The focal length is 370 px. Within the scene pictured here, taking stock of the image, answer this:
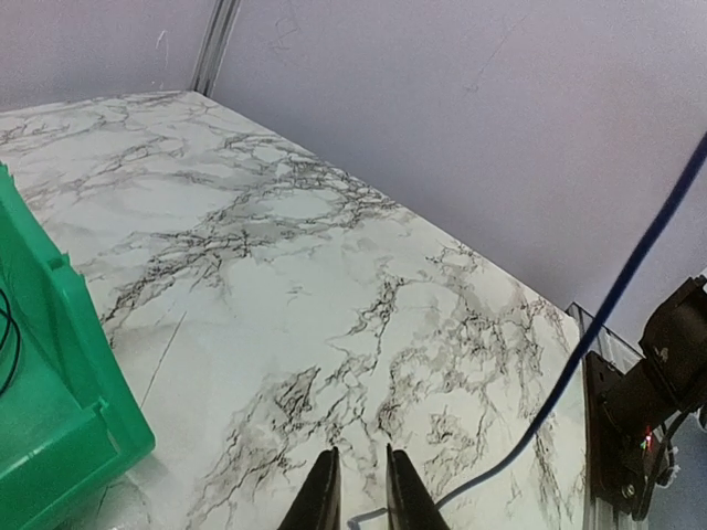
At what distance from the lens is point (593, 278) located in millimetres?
451

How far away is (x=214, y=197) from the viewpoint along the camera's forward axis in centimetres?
31.7

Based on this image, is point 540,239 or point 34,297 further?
point 540,239

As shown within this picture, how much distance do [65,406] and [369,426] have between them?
0.159 meters

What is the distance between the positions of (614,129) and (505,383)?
348mm

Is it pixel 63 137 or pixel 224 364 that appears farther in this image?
pixel 63 137

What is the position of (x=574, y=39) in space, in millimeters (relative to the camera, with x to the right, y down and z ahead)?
(266, -288, 346)

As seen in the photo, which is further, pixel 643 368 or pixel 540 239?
pixel 540 239

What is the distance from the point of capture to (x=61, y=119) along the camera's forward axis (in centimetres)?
31.8

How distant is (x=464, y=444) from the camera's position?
0.209 m

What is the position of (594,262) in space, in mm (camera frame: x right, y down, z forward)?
(322, -14, 442)

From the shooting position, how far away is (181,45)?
50.4 centimetres

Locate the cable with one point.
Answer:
[619, 292]

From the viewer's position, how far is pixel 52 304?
3.99 inches

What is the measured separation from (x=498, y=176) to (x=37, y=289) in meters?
0.487

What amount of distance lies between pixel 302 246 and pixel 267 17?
457 mm

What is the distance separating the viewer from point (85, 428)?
96mm

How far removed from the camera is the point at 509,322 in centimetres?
35.0
